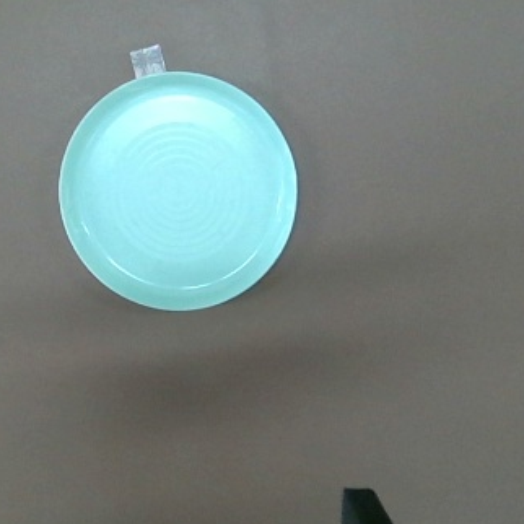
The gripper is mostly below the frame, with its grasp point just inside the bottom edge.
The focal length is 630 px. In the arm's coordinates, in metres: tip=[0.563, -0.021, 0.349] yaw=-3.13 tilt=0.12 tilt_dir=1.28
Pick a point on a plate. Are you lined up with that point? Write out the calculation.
Plate: pixel (178, 170)
Where the gripper would land: (198, 256)
Error right in the image ≈ -0.015 m
Error up in the image ≈ 0.069 m
Image right, in the arm's axes = (cos(yaw), sin(yaw)) = (cos(-3.13), sin(-3.13)) = (-1.000, -0.012)
Image up, in the arm's axes = (-sin(yaw), cos(yaw)) = (0.012, -1.000)
Move = error right × image right + error up × image up = -0.015 × (-1.000, -0.012) + 0.069 × (0.012, -1.000) = (0.016, -0.069) m
New position = tip + move = (0.563, -0.021) + (0.016, -0.069) = (0.579, -0.090) m
Distance to move = √(0.016² + (-0.069)²) = 0.071 m
Lined up (within 0.02 m)? 0.071 ≥ 0.02, so no
